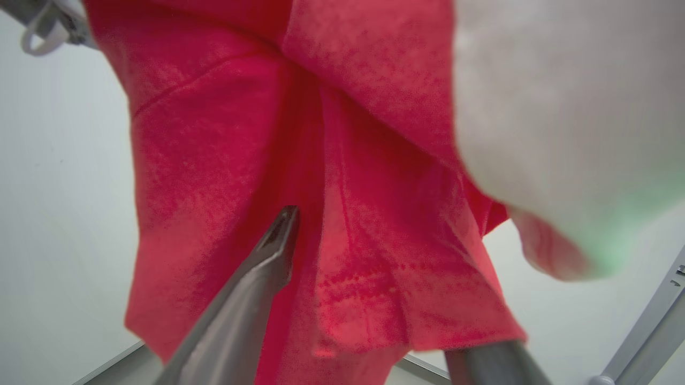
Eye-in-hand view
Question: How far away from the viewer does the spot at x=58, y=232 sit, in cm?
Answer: 40.5 centimetres

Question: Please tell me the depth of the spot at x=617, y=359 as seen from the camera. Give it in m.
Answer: 0.469 metres

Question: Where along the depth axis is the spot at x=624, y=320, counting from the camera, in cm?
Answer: 45.3 centimetres

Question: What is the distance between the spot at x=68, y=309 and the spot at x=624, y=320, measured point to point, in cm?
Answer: 101.2 centimetres

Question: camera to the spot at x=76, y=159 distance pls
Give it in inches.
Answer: 16.4 inches

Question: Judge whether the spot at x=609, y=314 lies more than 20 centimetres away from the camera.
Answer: Yes

